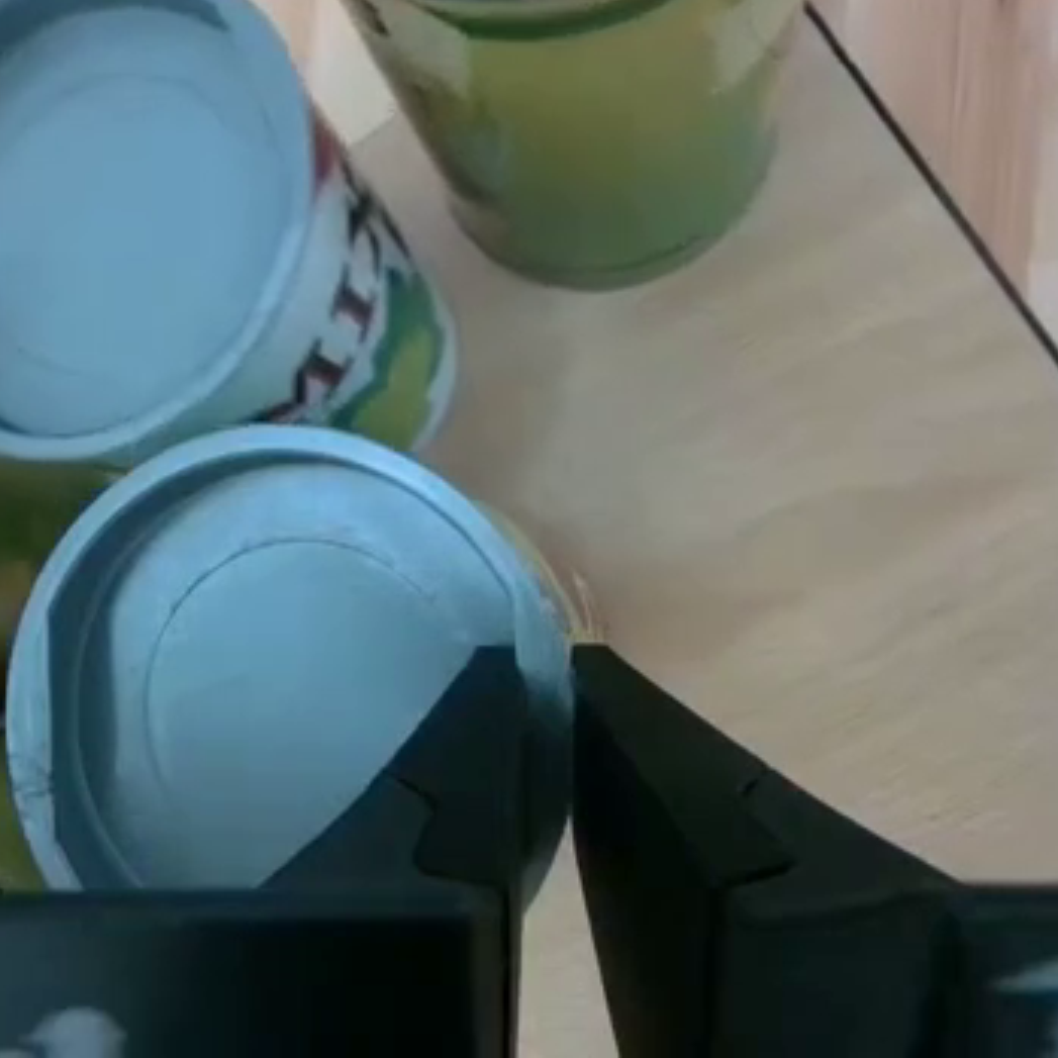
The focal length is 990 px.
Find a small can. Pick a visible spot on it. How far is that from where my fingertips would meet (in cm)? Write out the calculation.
Where the fingertips would meet: pixel (543, 694), depth ≈ 11.0 cm
Small can: pixel (277, 589), depth ≈ 11.1 cm
Ahead = object depth − fingertip depth = 11.1 − 11.0 = 0.1 cm
Right of the fingertips ≈ -3.0 cm
Down from the fingertips ≈ -1.2 cm
Straight-line distance = √(ahead² + right² + down²) = √(0.1² + (-3.0)² + (-1.2)²) = 3.2 cm
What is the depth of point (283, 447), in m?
0.106
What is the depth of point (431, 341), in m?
0.176
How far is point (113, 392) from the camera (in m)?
0.123
